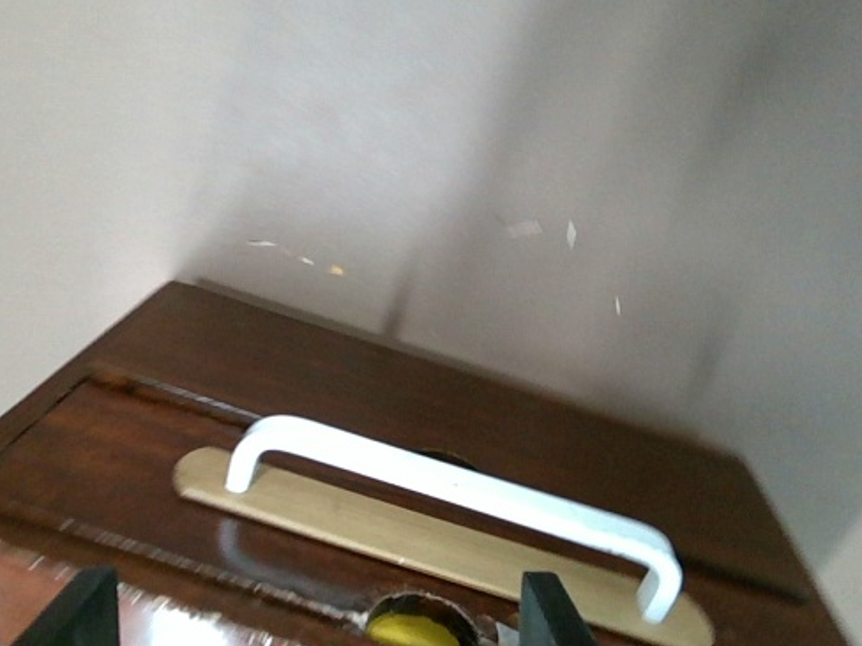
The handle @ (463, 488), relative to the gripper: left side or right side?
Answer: right
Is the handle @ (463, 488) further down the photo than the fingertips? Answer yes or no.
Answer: no
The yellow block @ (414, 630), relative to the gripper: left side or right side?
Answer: right
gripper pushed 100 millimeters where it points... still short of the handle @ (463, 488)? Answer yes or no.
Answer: no
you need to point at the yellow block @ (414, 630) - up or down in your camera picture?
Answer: down
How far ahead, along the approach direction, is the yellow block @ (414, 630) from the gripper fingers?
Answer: 49 millimeters
